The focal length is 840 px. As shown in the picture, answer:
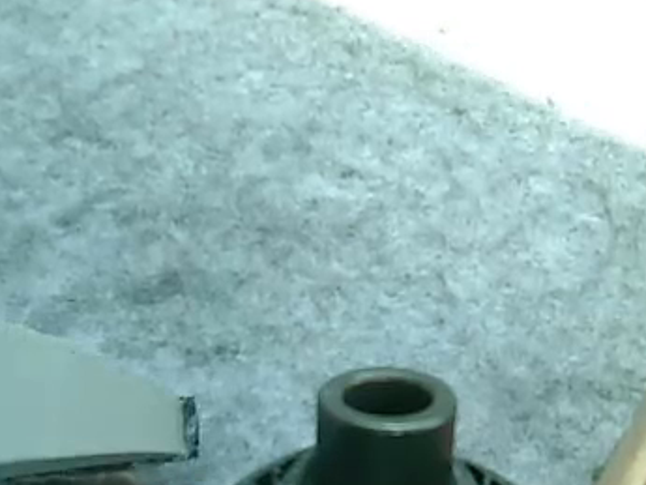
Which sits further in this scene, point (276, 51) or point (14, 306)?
point (276, 51)

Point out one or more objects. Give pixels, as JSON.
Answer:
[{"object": "black sleeve", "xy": [384, 416]}]

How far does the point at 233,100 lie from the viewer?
264 millimetres

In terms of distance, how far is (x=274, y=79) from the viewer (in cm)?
26.9

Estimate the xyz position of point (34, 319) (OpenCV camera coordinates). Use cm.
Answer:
(-7.2, 2.0, 22.3)

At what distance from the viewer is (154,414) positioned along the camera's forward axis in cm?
16.5

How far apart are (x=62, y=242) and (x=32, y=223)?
1.0cm

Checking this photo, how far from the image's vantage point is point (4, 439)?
13.3cm

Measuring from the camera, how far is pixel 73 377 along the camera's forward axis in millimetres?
148

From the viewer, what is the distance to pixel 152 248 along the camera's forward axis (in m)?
0.235

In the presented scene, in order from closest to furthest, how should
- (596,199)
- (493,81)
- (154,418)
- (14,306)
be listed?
(154,418)
(14,306)
(596,199)
(493,81)

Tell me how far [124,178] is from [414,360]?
97 millimetres

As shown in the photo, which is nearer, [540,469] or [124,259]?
[540,469]

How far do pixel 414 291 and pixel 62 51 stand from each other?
0.132 m

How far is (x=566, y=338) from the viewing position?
0.220 meters

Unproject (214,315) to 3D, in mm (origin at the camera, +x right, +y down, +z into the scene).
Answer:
(-28, 19, 223)

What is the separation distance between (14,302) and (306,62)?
11.3 centimetres

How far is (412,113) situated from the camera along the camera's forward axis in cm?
26.3
